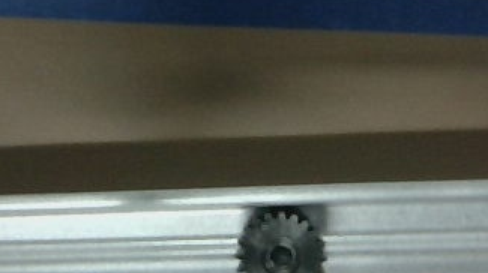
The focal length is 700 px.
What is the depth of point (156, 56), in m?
0.17
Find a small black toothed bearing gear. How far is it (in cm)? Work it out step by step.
Position in the image: (283, 257)
Endpoints: (237, 256), (325, 256)
Apparent size = 325 - 237 = 88 px
Actual size ≈ 2.0 cm
Distance from the camera = focal length * actual size / apparent size = 700 * 2.0 / 88 = 15.9 cm
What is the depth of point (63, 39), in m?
0.18
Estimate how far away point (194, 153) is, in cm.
17.6
